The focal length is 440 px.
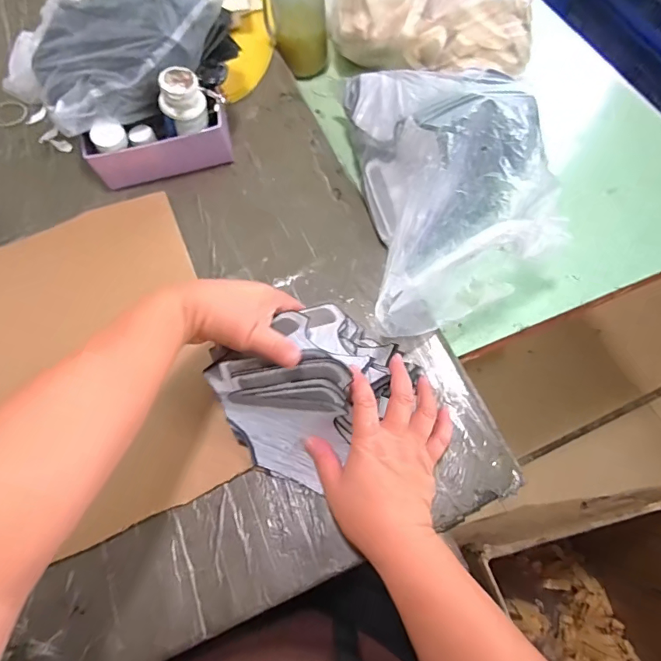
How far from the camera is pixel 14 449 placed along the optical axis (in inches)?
10.33

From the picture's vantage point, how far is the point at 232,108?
60.2 cm

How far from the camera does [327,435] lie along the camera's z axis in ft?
1.291

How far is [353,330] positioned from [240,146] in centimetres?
31.3

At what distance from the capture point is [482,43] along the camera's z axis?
575 millimetres

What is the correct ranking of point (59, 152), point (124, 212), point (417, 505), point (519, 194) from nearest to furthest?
point (417, 505), point (519, 194), point (124, 212), point (59, 152)

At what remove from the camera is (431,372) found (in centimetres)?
43.4

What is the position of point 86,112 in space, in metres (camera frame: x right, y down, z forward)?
(-0.276, -0.248, 0.496)

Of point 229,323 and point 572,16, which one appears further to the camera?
point 572,16

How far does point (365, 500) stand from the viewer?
35.0 cm

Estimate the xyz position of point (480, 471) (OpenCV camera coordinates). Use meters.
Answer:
(0.135, 0.126, 0.394)

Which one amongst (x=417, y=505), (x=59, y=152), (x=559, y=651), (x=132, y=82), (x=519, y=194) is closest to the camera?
(x=417, y=505)

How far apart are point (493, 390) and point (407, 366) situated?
0.913 metres

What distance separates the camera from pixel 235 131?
0.588m

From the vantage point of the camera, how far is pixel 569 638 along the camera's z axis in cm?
83.1

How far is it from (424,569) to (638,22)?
1.562 metres

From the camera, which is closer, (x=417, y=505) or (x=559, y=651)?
(x=417, y=505)

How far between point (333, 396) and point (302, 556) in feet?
0.461

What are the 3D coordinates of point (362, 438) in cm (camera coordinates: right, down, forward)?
(2.7, 8.9, 36.2)

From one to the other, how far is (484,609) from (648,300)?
1.354 meters

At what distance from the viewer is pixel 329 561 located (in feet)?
1.245

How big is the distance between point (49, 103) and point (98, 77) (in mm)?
68

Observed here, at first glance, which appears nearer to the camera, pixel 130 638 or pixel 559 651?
pixel 130 638
